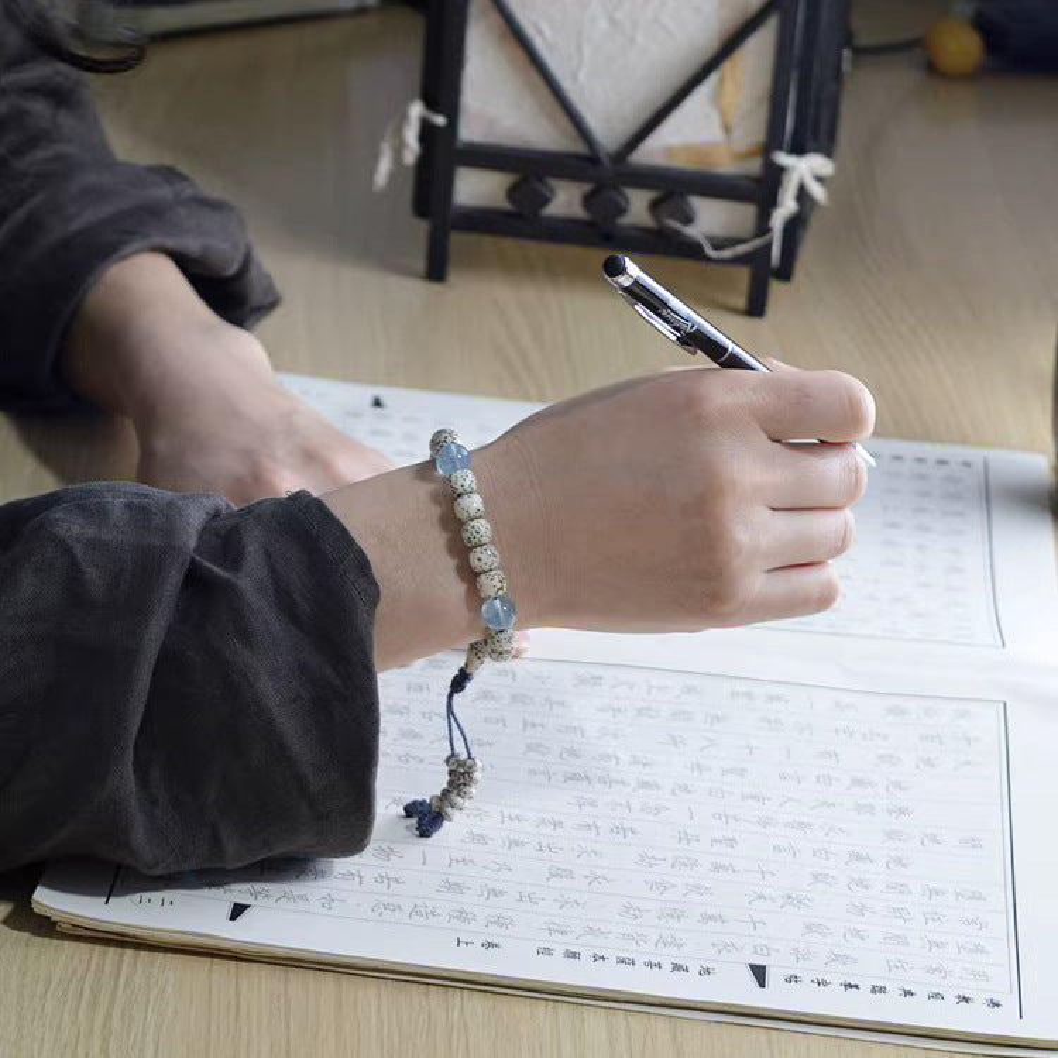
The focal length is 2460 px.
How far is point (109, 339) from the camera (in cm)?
93.9
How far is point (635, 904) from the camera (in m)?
0.74
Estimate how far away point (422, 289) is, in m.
1.09
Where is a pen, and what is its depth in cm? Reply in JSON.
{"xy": [682, 322], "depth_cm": 74.1}
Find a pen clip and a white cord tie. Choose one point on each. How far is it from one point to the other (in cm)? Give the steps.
Pen clip: at (652, 319), depth ≈ 74.6 cm
White cord tie: at (783, 208), depth ≈ 107.0 cm
Difference across the image ≈ 10.6 cm
Depth difference = 107.0 - 74.6 = 32.4 cm
Total distance = √(difference across the image² + depth difference²) = √(10.6² + 32.4²) = 34.1 cm
